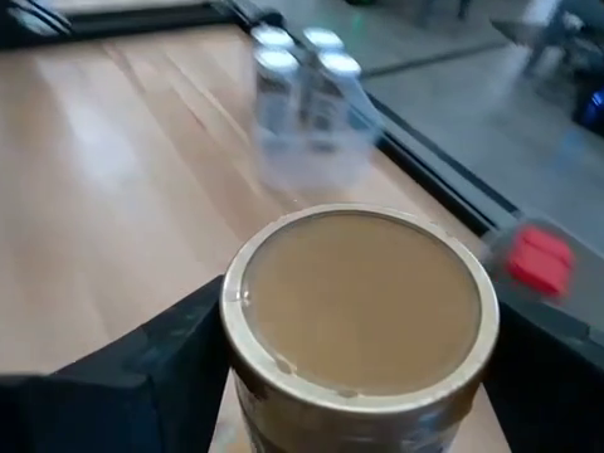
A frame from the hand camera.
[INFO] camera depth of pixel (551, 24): 113 in
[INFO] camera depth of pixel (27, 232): 16 in
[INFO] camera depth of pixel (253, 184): 19 in
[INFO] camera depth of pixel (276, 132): 20 in
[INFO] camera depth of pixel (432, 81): 98 in
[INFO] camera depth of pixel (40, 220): 16 in
